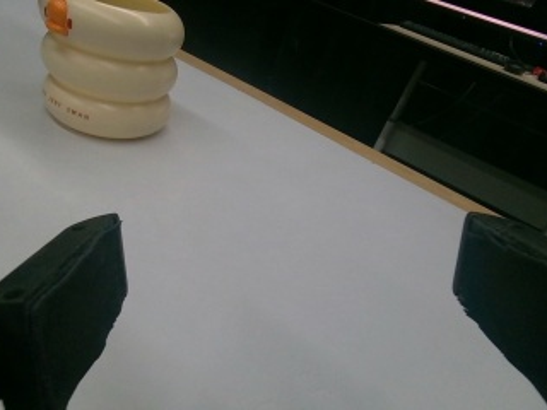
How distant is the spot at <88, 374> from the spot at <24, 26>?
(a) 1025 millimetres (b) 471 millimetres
(b)
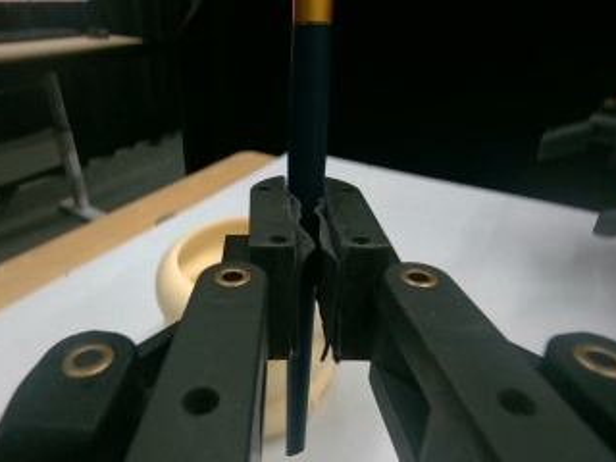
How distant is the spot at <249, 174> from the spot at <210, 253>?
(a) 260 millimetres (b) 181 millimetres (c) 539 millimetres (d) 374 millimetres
(d)
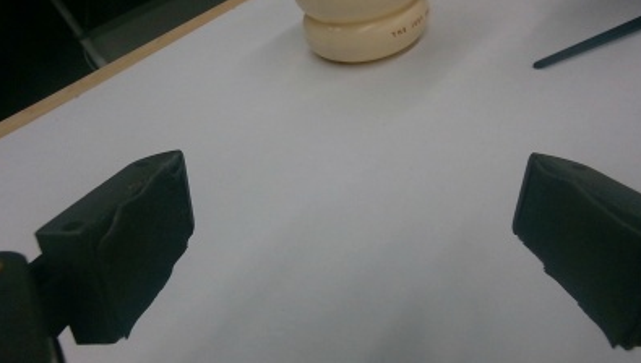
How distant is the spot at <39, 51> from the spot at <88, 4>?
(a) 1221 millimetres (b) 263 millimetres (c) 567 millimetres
(b)
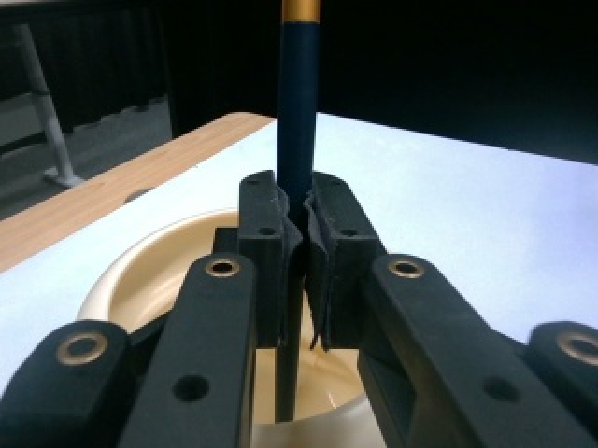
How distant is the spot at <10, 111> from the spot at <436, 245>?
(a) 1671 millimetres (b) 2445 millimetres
(a)
